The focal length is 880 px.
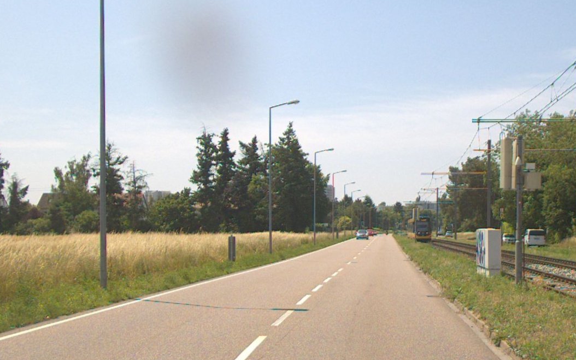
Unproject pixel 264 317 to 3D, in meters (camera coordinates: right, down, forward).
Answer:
(-0.43, 2.41, 16.27)

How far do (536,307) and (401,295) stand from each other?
767 centimetres

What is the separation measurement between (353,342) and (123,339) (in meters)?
3.28

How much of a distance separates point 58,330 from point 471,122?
128 ft

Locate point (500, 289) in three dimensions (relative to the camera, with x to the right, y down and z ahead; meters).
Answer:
(4.81, 2.37, 19.56)

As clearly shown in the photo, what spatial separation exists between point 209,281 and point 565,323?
54.6 feet

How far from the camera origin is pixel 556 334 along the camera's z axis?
11.2m

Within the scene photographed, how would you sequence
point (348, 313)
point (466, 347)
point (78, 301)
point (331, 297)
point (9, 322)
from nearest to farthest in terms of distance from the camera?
point (466, 347)
point (9, 322)
point (348, 313)
point (78, 301)
point (331, 297)

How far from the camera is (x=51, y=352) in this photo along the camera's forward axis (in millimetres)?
11448

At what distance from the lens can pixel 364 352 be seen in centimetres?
1139

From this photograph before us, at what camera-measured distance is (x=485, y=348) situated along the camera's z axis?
1189cm

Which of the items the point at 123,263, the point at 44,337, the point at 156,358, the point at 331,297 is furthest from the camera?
the point at 123,263

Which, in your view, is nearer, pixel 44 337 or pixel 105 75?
pixel 44 337

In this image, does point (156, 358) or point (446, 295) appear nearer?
point (156, 358)

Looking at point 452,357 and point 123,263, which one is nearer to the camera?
point 452,357

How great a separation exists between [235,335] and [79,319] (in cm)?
356

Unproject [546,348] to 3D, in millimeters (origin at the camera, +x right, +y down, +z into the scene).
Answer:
(3054, 1904, 10164)

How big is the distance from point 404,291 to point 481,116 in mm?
28270

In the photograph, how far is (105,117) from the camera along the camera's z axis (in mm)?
21365

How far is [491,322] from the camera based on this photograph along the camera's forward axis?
44.8ft

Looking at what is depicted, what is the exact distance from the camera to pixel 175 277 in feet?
82.3

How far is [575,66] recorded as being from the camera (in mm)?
49617

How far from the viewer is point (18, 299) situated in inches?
715
